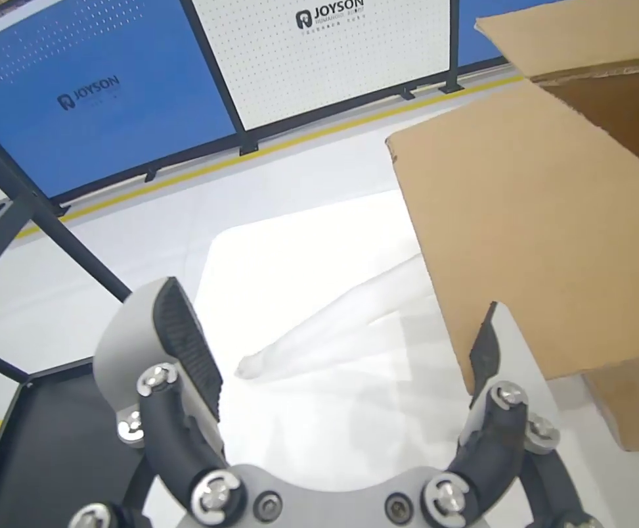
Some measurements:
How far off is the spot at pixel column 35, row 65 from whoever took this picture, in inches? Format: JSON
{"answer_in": 65.3}
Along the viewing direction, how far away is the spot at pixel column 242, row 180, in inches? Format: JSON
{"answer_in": 76.2}
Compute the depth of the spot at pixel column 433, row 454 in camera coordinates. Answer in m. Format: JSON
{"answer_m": 0.215}
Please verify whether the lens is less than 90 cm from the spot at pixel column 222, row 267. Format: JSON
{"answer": true}
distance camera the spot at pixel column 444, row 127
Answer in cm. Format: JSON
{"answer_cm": 23.1}
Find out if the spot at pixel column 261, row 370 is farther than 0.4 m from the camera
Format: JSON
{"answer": false}
